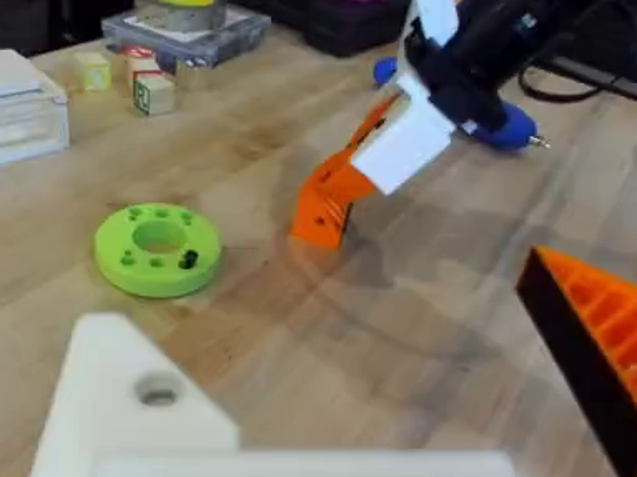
[request] Estimate the distance between the camera and point <117, 30>. Round it.
[reply] 70 cm
[request] How far does point <429, 140> lie from the point of view of this shot? Round it.
[reply] 38 cm
[request] Say whether point <17, 42> is located less than 100 cm from the camera that shot this. (yes/no)
[reply] No
